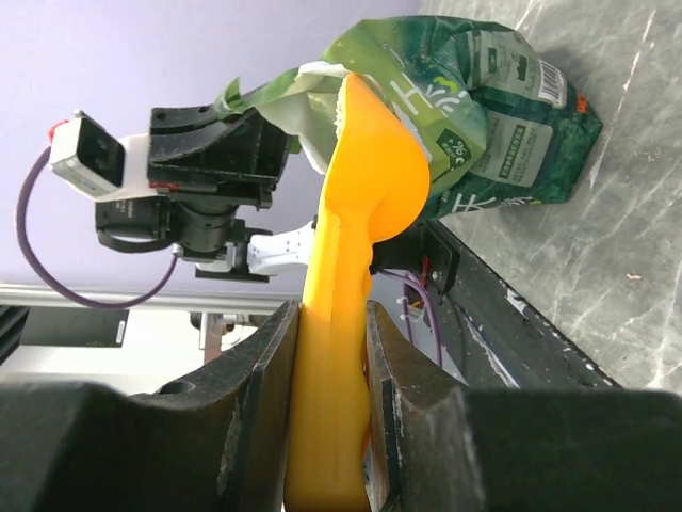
From the camera's viewpoint, the farther of the surface at x=626, y=297 and the surface at x=518, y=351 is the surface at x=518, y=351.
The camera depth at the surface at x=439, y=251 is 507 mm.
From the viewpoint of this photo, the surface at x=168, y=75 is 700 mm away.
The surface at x=76, y=318 lies at roughly 920 mm from the camera.
Along the camera's viewing axis, the surface at x=38, y=204 is 733 mm out.
The Euclidean distance from the surface at x=38, y=204 to the surface at x=19, y=160 measures 77 mm.
The 3D distance between the surface at x=626, y=297 and the surface at x=76, y=318 comes to 1028 mm.
